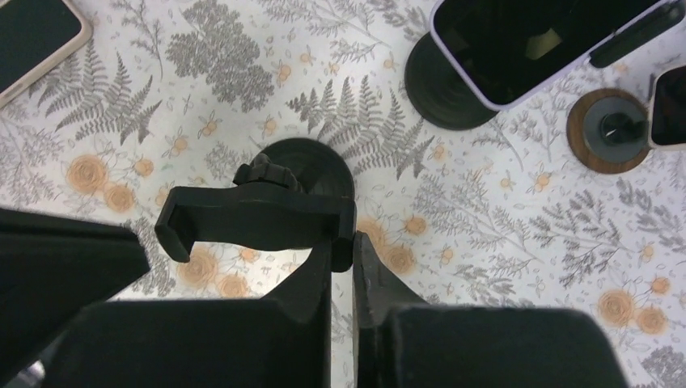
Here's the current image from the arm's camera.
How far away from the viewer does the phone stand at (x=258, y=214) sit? around 143 mm
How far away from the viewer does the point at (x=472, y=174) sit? around 369 mm
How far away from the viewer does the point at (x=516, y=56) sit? around 187 mm
